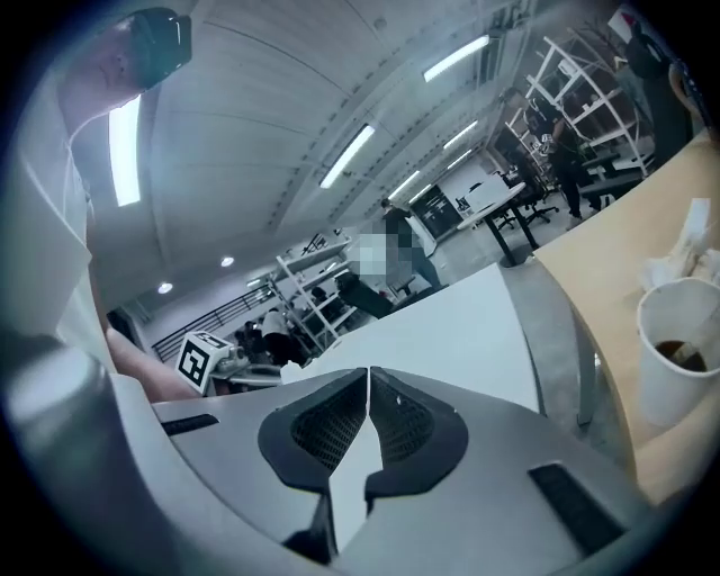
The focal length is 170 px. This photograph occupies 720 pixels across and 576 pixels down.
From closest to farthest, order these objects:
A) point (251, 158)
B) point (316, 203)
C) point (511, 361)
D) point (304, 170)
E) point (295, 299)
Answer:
point (511, 361) → point (251, 158) → point (304, 170) → point (295, 299) → point (316, 203)

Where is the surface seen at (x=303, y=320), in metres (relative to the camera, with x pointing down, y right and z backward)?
(0.546, -1.089, -2.727)

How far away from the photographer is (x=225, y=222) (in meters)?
2.079

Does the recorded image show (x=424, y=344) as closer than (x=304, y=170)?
Yes

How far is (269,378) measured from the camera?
0.683ft

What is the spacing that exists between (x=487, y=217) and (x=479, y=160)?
4178mm

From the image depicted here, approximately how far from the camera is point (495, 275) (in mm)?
345

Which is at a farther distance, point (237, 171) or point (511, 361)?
point (237, 171)

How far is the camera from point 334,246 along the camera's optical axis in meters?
3.306

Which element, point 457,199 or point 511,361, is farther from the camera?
point 457,199

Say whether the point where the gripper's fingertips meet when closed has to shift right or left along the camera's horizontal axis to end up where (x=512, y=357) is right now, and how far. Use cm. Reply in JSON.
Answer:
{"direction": "right", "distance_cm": 17.6}

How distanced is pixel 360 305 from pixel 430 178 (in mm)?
4723

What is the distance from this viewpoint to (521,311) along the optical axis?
1.080 m

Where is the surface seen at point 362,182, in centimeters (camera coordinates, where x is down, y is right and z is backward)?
(-254.4, -12.9, -375.0)

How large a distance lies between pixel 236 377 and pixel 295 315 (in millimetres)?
2746

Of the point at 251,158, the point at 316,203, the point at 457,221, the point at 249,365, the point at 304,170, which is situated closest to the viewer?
the point at 249,365

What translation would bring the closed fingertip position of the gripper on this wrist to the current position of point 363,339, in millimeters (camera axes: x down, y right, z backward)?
(134, -8, -494)

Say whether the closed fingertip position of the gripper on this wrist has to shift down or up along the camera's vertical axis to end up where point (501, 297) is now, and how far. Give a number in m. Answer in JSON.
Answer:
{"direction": "up", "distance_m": 0.035}

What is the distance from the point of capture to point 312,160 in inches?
81.29

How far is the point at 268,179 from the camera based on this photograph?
199.7cm

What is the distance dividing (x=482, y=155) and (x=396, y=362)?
634.3 centimetres

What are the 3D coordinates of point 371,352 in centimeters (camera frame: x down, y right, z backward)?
(18.1, 1.0, -45.5)

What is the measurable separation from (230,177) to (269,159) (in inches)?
21.49

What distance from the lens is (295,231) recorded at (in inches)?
151.01

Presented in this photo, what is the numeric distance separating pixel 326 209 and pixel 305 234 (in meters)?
0.826

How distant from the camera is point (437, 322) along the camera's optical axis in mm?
363

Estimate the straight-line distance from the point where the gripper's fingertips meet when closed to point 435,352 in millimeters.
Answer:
217
